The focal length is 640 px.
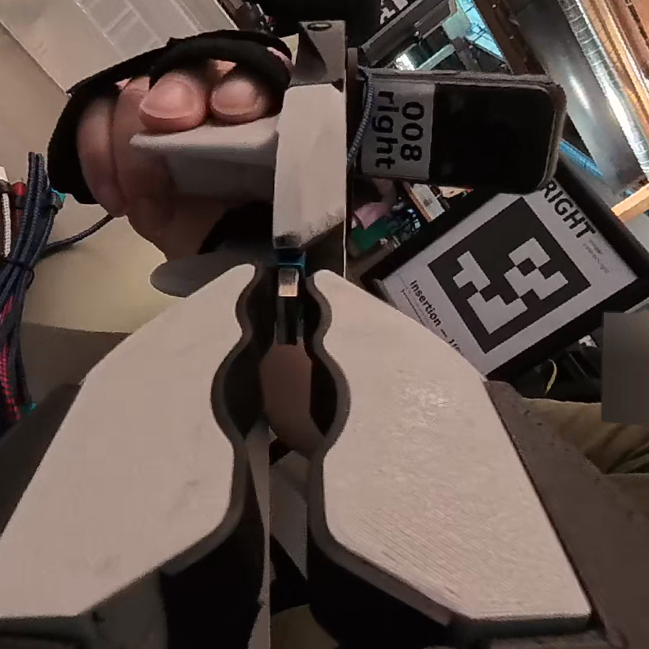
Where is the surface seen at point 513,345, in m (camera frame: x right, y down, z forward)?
(0.235, 0.025, 0.814)

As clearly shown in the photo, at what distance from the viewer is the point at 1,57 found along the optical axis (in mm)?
384

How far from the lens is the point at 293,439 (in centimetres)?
42.4

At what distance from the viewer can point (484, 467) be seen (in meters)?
0.082

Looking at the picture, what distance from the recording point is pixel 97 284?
1.086 ft

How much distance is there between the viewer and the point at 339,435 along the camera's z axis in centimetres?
8.6

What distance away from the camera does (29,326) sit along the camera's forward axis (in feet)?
0.874

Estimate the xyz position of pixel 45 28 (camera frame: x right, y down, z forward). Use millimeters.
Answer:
(-186, -197, 411)

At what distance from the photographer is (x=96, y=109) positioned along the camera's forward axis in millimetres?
218

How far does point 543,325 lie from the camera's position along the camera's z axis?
0.801 meters

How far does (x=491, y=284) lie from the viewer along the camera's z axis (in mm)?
842
